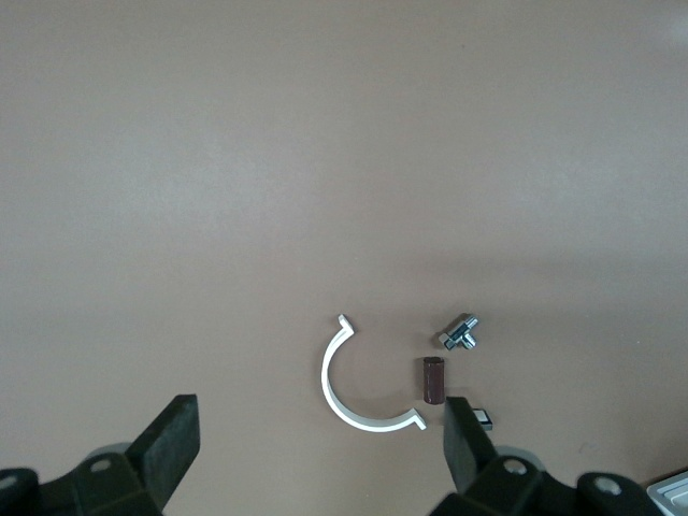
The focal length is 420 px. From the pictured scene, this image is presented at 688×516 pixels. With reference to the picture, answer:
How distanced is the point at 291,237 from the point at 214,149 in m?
0.161

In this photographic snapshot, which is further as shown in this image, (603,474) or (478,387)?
(478,387)

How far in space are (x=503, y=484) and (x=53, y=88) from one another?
706 mm

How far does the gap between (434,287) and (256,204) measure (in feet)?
0.911

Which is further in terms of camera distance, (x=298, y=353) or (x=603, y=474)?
(x=298, y=353)

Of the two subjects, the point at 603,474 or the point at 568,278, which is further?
the point at 568,278

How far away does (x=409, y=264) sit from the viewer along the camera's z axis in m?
0.592

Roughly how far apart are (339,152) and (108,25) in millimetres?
355

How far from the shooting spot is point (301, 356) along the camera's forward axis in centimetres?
60.6

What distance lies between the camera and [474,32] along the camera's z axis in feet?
1.835

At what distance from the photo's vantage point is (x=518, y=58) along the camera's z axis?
0.563m

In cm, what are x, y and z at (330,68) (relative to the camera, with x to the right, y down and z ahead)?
(-2.3, -26.4, 56.4)

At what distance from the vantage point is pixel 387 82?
1.857 feet

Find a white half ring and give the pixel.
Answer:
(338, 405)

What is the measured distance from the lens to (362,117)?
571 mm

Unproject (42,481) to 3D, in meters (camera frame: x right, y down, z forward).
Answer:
(-0.461, 0.330, 0.625)

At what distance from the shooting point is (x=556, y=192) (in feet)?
1.906

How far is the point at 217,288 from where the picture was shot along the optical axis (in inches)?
23.45
